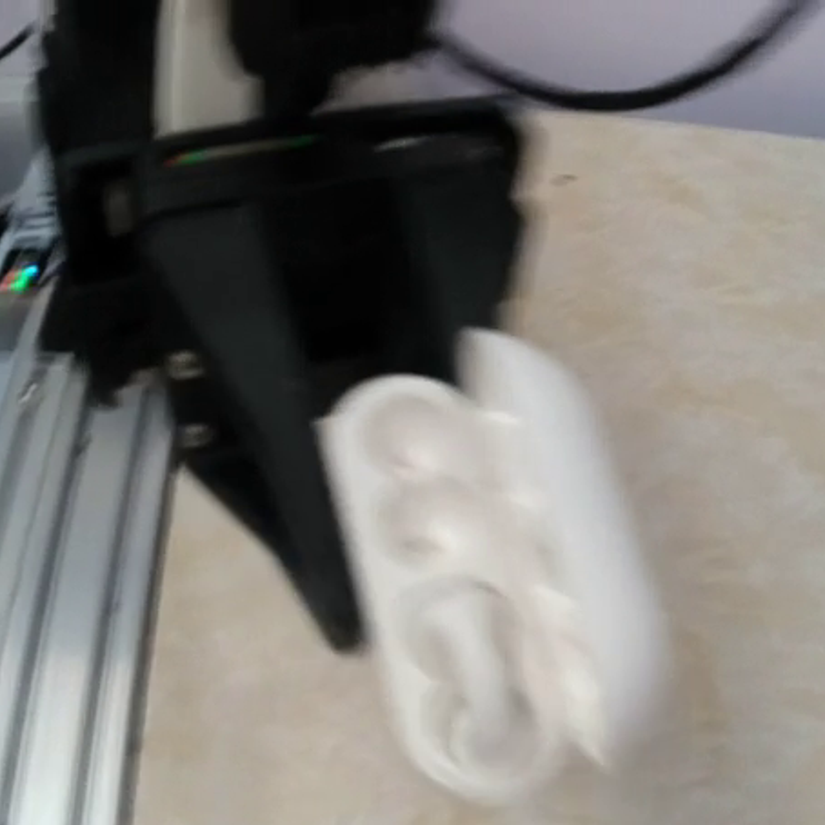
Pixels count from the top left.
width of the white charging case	4 centimetres
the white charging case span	6 centimetres
